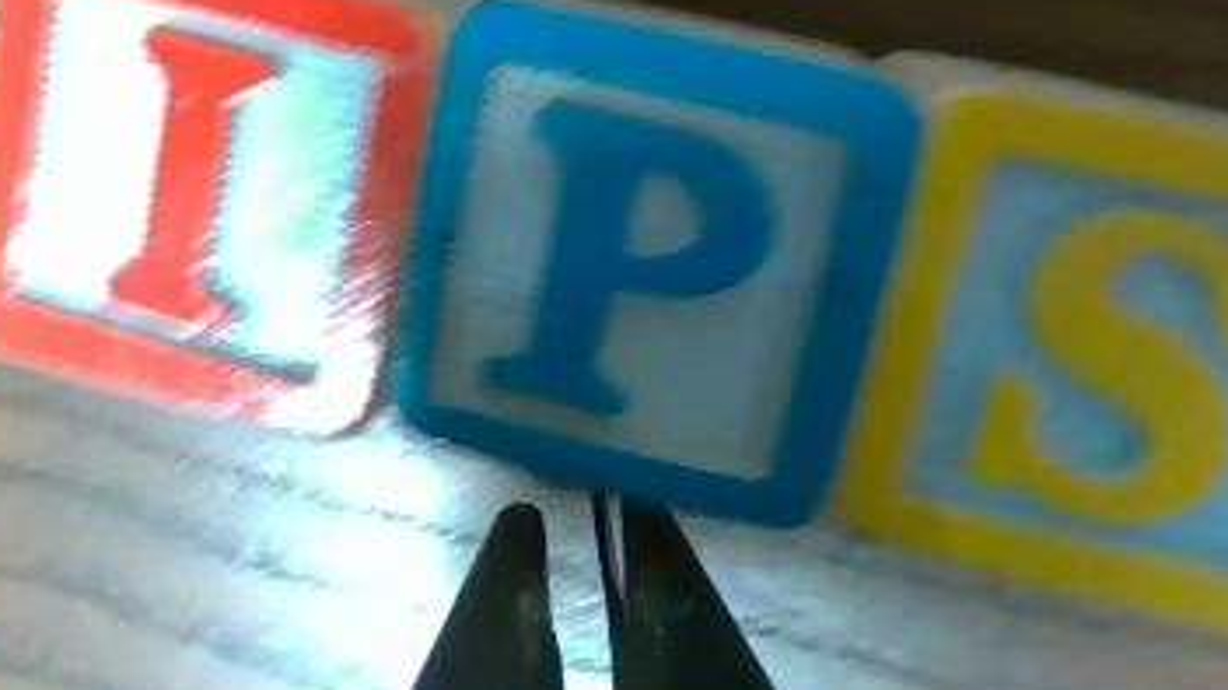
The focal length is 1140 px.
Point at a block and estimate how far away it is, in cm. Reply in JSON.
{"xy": [1177, 264], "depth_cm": 6.6}
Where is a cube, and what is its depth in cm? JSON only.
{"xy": [211, 82], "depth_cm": 7.3}
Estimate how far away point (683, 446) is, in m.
0.072
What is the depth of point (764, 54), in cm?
6.8
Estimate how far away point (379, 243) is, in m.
0.073
